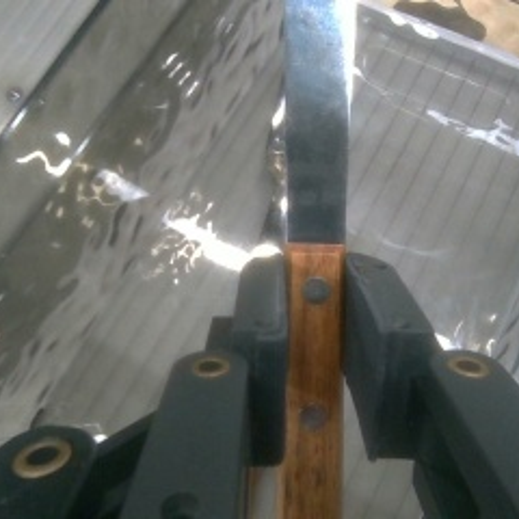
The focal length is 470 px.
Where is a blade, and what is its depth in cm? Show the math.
Position in the image: (308, 81)
Opposite edges: (286, 122), (347, 122)
Span in the image = 347 - 286 = 61 px
Real span ≈ 1.1 cm
Distance = focal length * real span / span in the image = 470 * 1.1 / 61 = 8.5 cm
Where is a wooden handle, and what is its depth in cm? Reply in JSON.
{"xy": [312, 466], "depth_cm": 8.7}
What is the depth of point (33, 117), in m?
0.14
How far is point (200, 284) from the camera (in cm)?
20.2
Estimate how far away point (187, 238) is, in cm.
20.8
